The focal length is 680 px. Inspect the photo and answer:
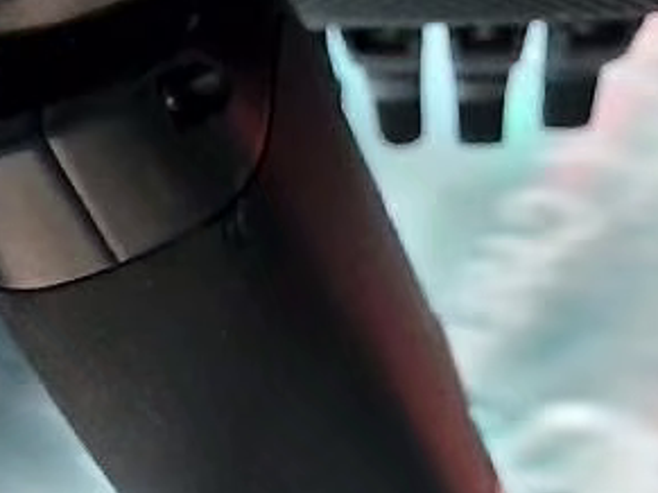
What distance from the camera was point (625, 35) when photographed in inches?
4.41

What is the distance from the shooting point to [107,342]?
6.5 cm

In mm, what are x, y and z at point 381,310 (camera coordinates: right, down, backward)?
(5, 6, -69)

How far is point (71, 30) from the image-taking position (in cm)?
6.0

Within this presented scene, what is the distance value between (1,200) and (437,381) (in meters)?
0.046

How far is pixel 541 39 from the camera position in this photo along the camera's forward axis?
12.5 centimetres

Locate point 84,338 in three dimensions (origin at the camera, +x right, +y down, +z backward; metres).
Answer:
(-0.022, 0.008, -0.065)

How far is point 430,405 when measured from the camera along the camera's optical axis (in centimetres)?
7.4

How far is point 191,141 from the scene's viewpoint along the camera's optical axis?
0.058 meters

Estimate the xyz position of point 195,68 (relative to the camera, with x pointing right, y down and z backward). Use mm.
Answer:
(-11, -15, -57)

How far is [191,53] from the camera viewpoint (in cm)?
5.7

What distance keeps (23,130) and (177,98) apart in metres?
0.012

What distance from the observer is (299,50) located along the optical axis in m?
0.063

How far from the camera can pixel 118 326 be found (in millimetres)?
64
